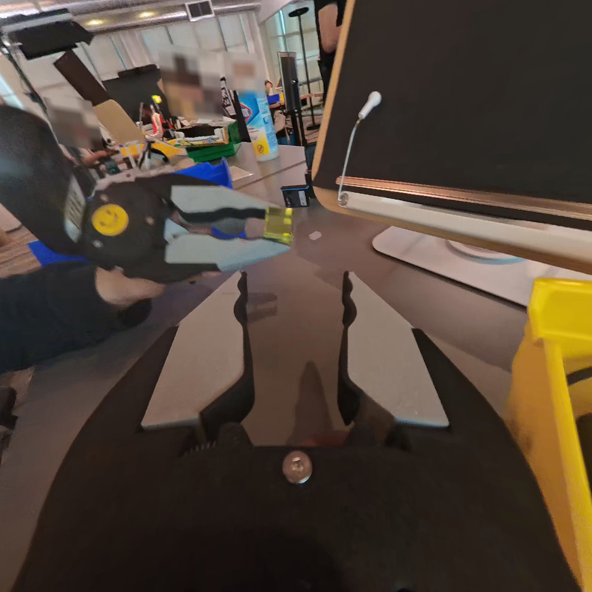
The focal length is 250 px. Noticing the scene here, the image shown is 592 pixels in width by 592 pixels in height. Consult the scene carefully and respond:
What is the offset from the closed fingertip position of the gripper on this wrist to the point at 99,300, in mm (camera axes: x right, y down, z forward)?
(-202, 20, 104)

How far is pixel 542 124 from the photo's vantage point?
0.150 meters

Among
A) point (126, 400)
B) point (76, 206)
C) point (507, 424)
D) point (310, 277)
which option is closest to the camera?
point (126, 400)

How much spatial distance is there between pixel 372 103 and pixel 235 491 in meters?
0.282

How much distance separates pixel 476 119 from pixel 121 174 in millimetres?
1597

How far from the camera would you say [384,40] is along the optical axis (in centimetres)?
21.5

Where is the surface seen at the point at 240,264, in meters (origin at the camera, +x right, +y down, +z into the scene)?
(-0.048, -0.027, 0.211)

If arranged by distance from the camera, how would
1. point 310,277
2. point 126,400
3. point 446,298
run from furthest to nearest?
point 310,277 > point 446,298 > point 126,400

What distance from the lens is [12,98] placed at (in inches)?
182.68

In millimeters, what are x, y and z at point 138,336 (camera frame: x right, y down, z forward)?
(-188, 48, 298)

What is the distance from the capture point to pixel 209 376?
73mm

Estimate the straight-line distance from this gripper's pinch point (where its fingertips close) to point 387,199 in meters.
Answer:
0.119

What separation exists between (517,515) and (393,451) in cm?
2.3

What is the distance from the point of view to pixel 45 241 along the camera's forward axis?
0.583ft

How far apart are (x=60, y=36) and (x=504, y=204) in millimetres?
1860

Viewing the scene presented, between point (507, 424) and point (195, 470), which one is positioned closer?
point (195, 470)

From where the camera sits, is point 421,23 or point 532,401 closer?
point 532,401

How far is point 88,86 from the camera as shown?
1.371 meters

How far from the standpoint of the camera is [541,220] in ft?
0.497

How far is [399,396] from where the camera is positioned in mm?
68

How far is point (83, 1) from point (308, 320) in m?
7.338

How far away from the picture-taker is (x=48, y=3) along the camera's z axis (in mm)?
4139

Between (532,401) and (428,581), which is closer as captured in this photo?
(428,581)

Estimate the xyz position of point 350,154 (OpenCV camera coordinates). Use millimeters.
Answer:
(55, -142, 250)

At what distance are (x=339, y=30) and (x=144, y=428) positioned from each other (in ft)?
6.162

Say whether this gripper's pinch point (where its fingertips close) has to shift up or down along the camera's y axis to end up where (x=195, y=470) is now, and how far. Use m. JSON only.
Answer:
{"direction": "down", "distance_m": 0.049}

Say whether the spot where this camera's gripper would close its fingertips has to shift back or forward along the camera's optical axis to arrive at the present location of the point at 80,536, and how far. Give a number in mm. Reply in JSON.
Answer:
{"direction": "back", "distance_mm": 109}
